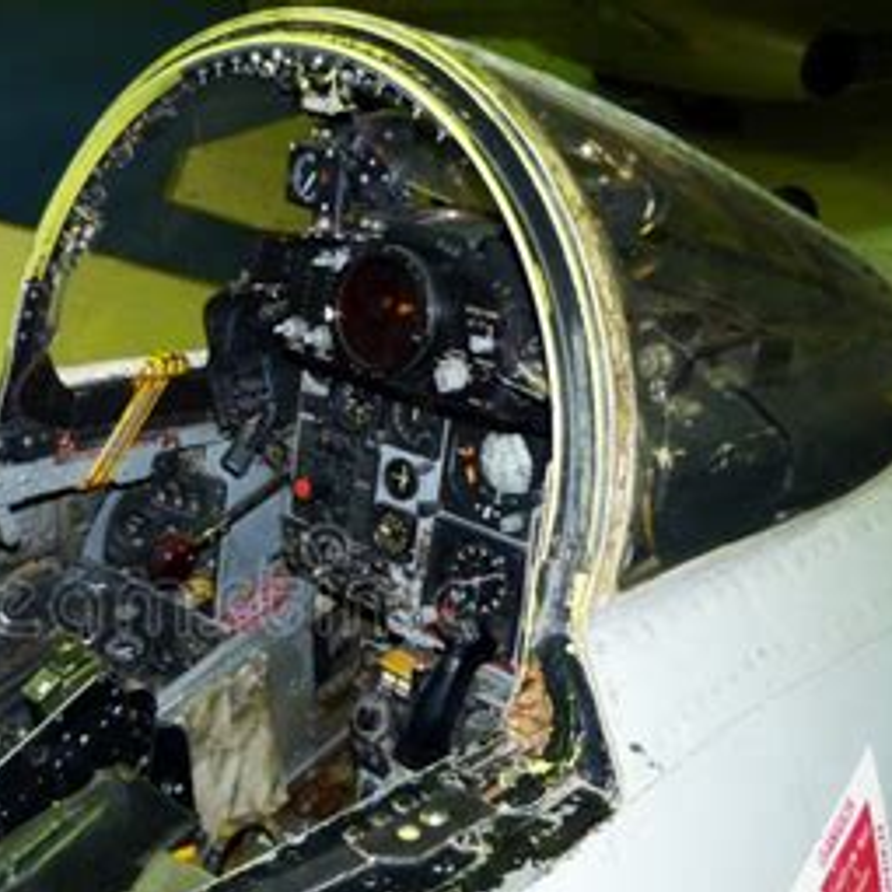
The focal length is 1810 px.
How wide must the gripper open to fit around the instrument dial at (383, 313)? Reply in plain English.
Just about 0.12 m.

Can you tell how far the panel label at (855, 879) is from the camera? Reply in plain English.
I'd estimate 1.37 m.

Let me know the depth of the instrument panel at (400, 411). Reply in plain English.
The instrument panel at (400, 411) sits about 1.86 m away.

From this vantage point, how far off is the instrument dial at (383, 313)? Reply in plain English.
It's 1.71 m away.

